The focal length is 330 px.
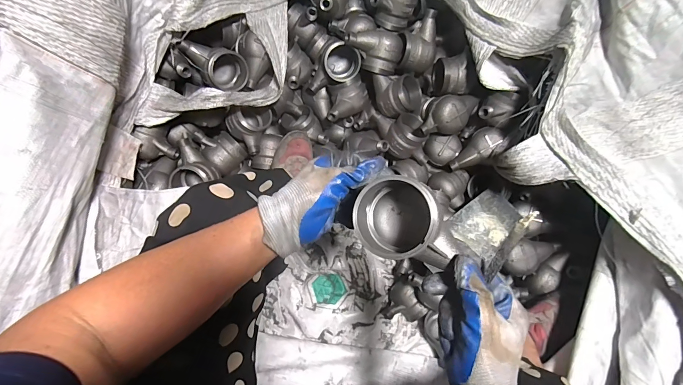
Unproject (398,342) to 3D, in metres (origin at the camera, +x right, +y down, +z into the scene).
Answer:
(0.130, 0.340, 0.742)

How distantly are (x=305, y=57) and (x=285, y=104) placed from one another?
4.79 inches

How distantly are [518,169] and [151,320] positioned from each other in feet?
1.853

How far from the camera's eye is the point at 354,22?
719mm

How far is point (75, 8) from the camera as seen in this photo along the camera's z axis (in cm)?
38.7

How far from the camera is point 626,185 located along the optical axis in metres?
0.480

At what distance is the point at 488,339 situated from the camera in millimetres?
276

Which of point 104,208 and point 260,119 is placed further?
point 260,119

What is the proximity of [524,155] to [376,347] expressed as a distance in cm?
50.6

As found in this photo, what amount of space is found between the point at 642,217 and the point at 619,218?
25 mm

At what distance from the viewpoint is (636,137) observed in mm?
518

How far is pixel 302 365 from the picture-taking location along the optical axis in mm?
691

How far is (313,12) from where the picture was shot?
70.2 cm

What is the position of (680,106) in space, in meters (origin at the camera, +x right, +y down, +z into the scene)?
(0.512, -0.130, 0.495)

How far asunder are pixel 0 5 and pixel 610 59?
820mm

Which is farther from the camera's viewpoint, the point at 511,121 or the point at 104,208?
the point at 511,121

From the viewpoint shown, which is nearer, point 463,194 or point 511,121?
point 511,121

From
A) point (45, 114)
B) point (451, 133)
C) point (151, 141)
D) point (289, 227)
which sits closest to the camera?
point (289, 227)

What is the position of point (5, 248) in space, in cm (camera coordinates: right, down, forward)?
(-38.4, 6.4, 37.5)

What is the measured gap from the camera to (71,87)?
1.349 ft

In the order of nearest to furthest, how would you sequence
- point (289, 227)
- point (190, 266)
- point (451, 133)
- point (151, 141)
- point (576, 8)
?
point (190, 266), point (289, 227), point (576, 8), point (151, 141), point (451, 133)

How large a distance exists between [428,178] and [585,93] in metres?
0.330

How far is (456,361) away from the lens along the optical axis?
0.296 metres
